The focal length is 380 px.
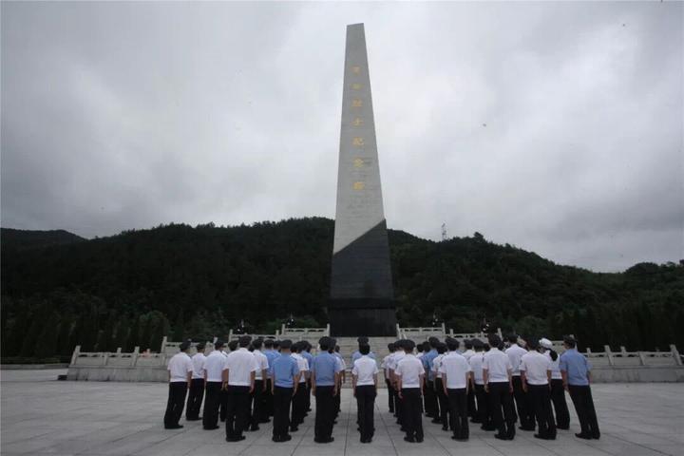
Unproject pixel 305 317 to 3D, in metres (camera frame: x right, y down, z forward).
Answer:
(-3.55, 8.72, 37.34)

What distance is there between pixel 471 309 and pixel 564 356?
34119 mm

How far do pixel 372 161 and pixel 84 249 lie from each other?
5039 cm

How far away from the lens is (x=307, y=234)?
5925 cm

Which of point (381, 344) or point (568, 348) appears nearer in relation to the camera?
point (568, 348)

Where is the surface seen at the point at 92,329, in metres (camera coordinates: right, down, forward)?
(-12.11, 4.91, 18.67)

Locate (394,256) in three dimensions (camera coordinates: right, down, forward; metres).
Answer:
(6.47, 3.44, 47.19)

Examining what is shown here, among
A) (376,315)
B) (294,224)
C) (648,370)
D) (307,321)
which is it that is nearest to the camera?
(648,370)

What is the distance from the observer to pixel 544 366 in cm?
433

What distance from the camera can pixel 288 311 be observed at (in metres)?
42.0

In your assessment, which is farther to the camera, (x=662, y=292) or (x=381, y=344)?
(x=662, y=292)

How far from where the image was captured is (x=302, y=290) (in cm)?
4356

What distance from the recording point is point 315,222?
6325 cm

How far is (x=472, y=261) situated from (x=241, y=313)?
2707cm

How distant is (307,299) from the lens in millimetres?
43125

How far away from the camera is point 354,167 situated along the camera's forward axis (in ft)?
49.2

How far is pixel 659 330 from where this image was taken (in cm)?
1508

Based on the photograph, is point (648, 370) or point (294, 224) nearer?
point (648, 370)

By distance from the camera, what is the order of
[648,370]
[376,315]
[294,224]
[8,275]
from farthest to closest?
[294,224] → [8,275] → [376,315] → [648,370]

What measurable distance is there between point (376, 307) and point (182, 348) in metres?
9.36

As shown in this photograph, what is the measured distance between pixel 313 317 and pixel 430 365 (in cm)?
3688

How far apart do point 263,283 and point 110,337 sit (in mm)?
27825

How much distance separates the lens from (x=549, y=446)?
3857mm
